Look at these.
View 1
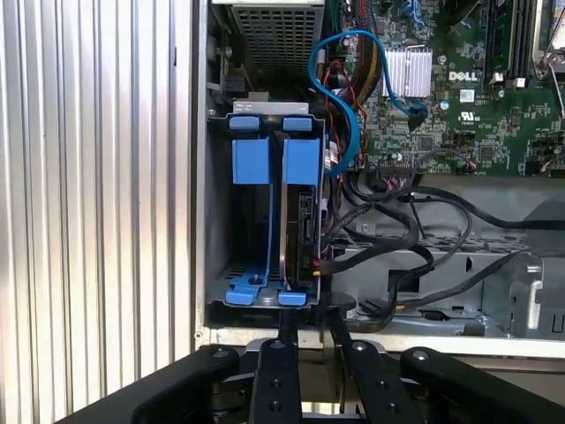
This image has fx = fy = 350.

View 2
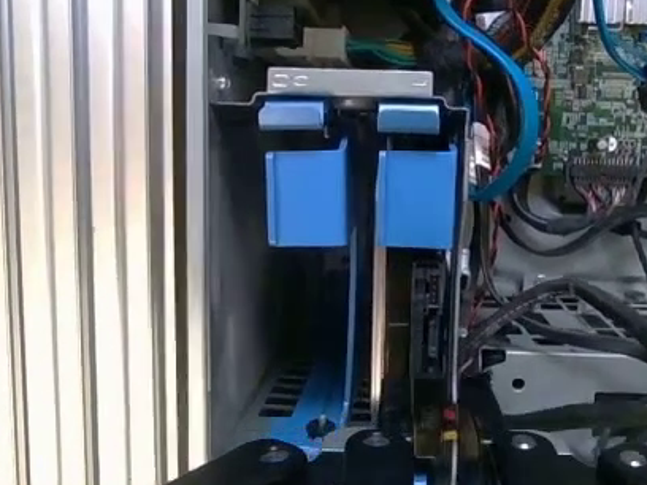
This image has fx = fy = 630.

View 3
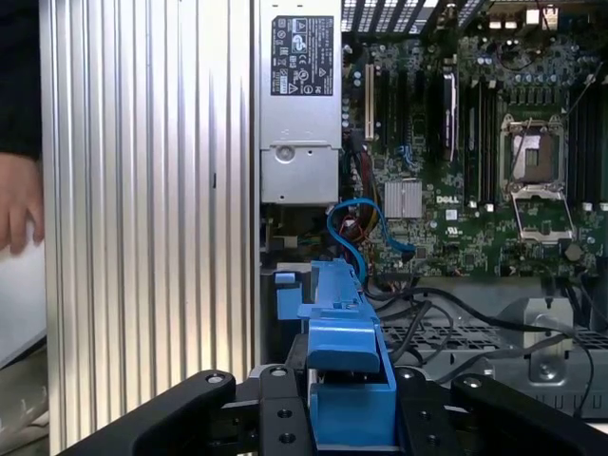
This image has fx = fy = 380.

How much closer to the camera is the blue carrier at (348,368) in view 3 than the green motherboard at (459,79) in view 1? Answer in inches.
8.6 inches.
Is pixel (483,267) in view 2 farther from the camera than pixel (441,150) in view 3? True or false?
False.
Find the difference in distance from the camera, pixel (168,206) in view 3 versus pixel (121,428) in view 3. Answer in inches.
15.0 inches.
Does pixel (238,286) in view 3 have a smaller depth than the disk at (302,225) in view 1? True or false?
False.
